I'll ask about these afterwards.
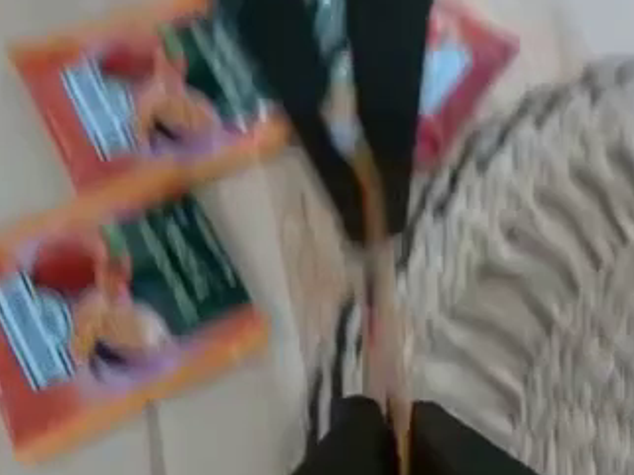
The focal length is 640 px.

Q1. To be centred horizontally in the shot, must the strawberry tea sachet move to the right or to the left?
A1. right

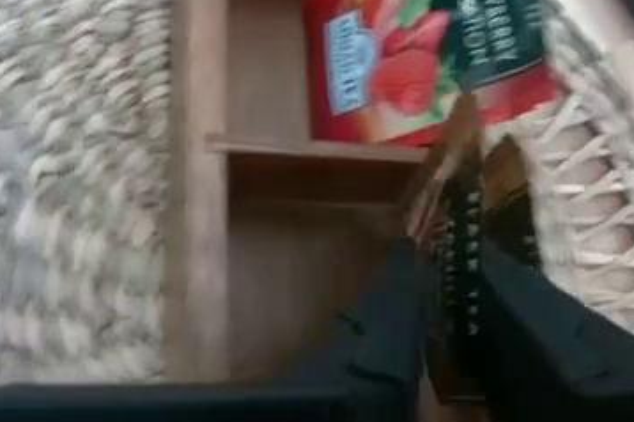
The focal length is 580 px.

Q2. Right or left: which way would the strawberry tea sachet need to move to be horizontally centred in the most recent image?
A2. left

